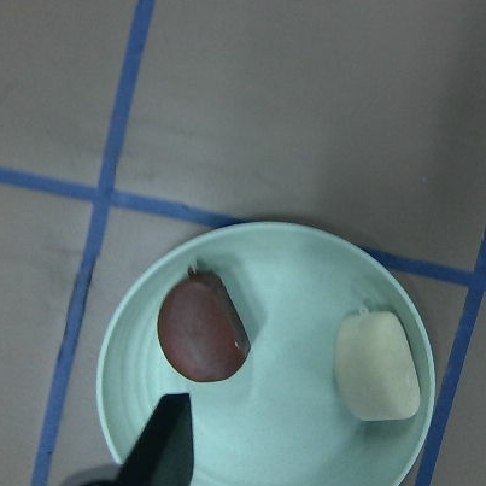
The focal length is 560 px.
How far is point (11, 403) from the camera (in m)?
0.35
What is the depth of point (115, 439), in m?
0.33
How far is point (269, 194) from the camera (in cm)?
35.1
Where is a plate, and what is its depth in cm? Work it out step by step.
Location: (276, 429)
Endpoints: (99, 357), (432, 357)
Apparent span = 432 - 99 = 333 px
True span: about 19.6 cm
Distance = focal length * true span / apparent span = 560 * 19.6 / 333 = 33.0 cm
